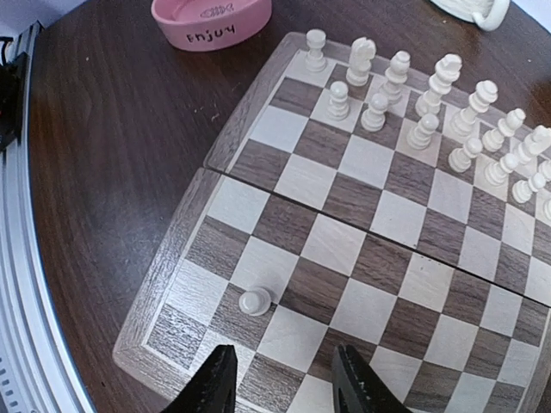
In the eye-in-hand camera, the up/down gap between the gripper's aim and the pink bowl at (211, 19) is 0.15 m up.
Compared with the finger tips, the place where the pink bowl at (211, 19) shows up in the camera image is higher.
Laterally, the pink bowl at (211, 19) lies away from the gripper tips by 0.06 m left.
